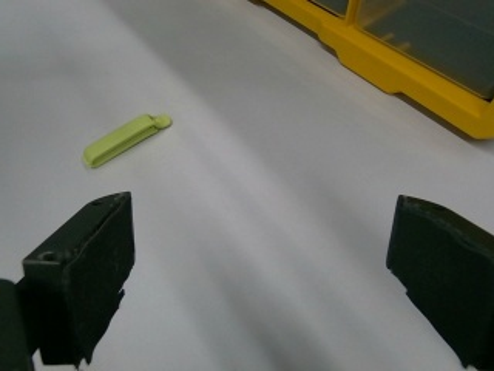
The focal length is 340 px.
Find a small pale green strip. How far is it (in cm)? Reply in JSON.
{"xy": [145, 125], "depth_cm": 23.9}
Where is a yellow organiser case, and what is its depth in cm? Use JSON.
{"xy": [459, 53], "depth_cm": 20.8}
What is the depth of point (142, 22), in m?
0.34
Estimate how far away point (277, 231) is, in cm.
19.6
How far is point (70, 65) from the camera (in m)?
0.31
